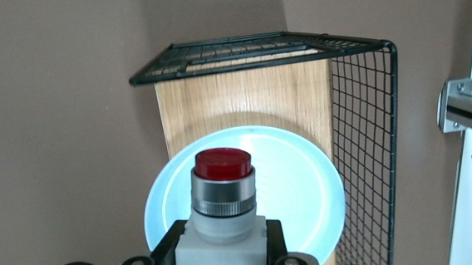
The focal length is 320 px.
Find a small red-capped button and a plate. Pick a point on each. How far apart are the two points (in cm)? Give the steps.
Small red-capped button: at (223, 163), depth ≈ 13.5 cm
Plate: at (299, 186), depth ≈ 30.8 cm
Gap in the image plane ≈ 7.3 cm
Depth gap = 30.8 - 13.5 = 17.3 cm
Distance = √(gap in the image plane² + depth gap²) = √(7.3² + 17.3²) = 18.8 cm
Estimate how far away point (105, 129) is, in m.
0.429
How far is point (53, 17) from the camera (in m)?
0.382
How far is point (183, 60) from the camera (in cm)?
25.7
